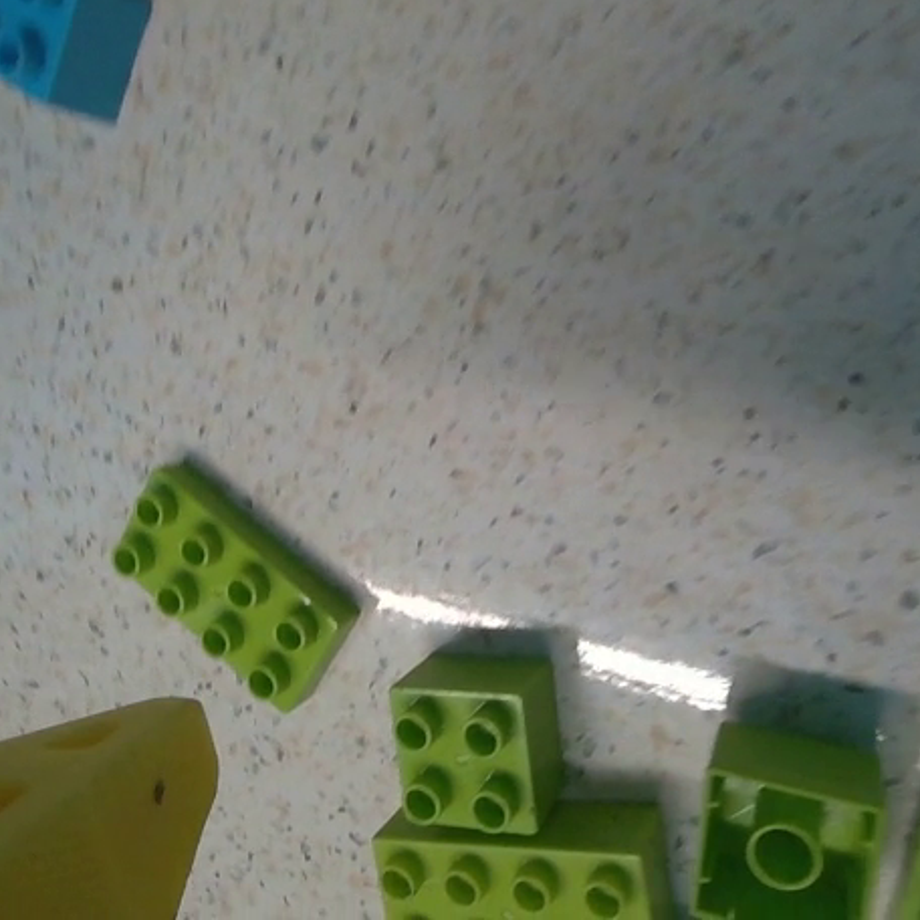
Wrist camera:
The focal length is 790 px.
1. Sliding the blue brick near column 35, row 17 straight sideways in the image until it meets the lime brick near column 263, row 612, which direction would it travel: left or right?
right
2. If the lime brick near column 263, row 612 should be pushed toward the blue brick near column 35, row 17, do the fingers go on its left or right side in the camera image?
right
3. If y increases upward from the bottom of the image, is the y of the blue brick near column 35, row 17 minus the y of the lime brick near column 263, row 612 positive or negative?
positive
